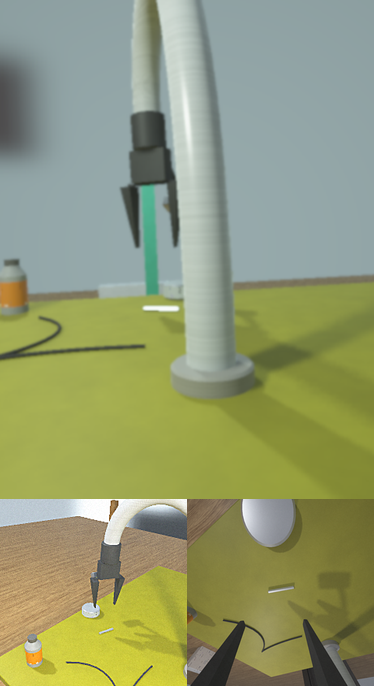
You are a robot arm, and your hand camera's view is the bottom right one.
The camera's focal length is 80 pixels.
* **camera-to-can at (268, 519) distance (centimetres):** 12.7
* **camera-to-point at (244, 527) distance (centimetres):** 15.9
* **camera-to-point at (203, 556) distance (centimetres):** 18.3
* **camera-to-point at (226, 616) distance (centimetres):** 27.6
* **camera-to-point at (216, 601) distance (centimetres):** 24.6
